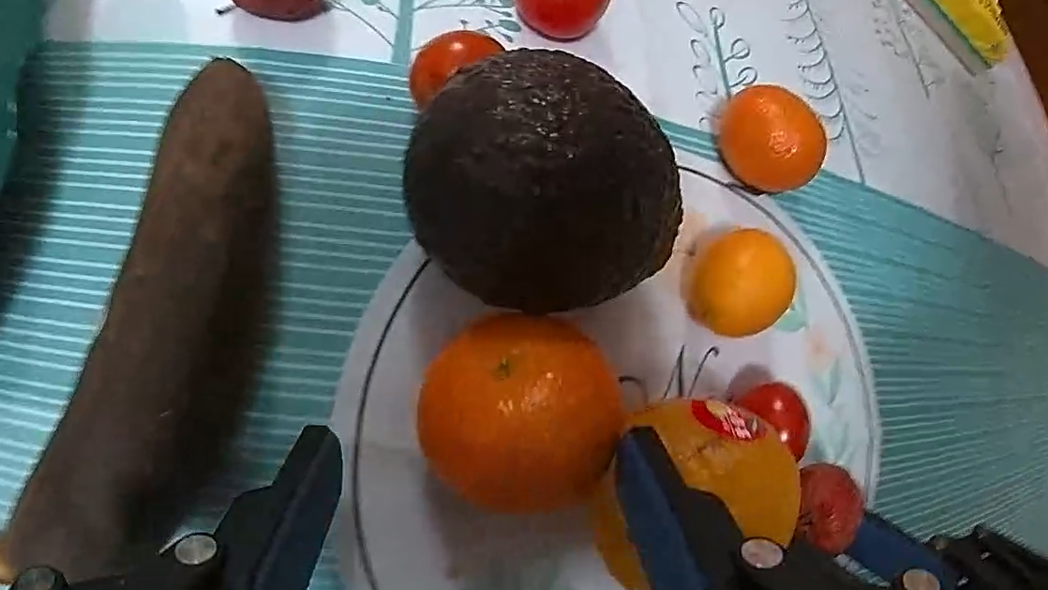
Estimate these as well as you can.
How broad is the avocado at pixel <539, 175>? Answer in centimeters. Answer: about 6.0 cm
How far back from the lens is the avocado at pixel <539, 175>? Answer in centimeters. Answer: about 10.6 cm
